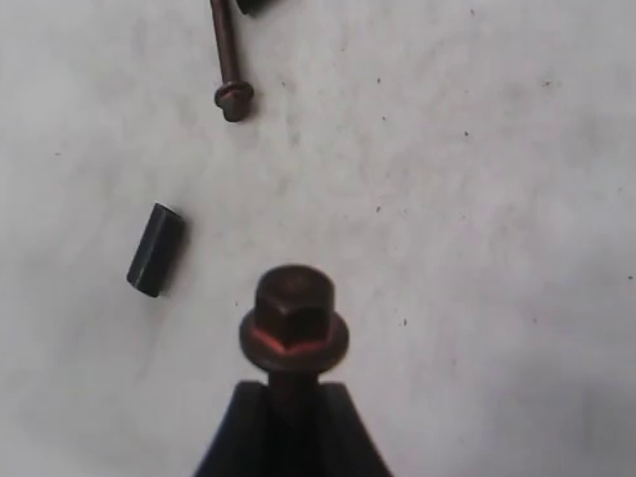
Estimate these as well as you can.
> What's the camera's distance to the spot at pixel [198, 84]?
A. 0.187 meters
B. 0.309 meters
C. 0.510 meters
B
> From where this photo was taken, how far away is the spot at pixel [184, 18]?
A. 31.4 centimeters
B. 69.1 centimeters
A
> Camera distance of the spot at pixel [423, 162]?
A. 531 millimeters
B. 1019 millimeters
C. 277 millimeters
C
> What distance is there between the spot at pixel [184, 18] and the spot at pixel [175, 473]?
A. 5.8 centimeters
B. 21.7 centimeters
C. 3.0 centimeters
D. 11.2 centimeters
B
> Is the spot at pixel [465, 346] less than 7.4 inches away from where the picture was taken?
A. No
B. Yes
A
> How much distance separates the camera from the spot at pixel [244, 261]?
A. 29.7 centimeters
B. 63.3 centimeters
A
